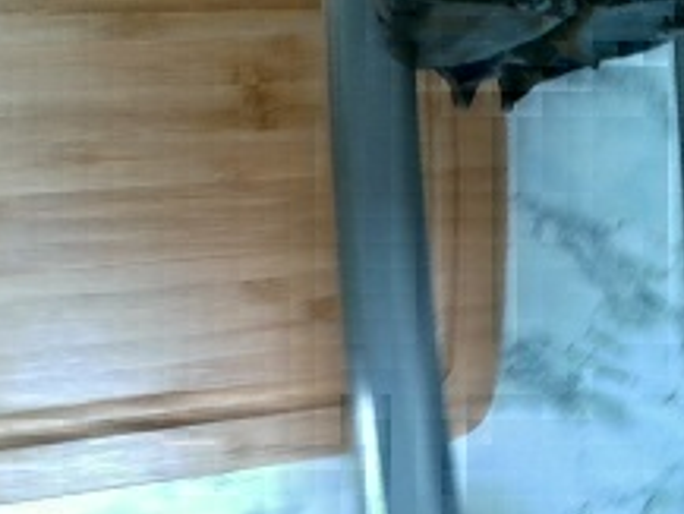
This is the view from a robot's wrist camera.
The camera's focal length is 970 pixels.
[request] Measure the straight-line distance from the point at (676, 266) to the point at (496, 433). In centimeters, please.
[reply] Approx. 8.4 centimeters
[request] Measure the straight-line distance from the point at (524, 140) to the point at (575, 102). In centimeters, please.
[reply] Approx. 2.3 centimeters
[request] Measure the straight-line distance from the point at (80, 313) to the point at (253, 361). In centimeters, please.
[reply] Approx. 5.0 centimeters
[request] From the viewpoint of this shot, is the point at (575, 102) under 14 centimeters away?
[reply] No
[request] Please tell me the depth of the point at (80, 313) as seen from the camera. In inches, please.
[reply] Approx. 10.6 inches
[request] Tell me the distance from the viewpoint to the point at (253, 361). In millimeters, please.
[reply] Approx. 279 millimeters
